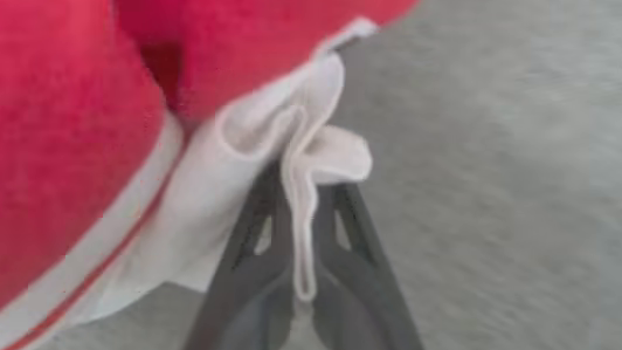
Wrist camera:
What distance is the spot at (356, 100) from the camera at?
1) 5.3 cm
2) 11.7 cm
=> 2
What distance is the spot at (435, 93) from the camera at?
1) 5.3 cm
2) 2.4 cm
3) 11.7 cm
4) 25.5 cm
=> 3
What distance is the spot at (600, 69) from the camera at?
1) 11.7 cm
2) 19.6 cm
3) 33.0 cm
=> 1
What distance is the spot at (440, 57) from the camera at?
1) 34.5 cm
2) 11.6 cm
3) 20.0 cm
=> 2
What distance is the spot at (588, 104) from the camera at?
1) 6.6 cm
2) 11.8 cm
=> 2
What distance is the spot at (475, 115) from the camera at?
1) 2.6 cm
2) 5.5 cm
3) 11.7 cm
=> 3
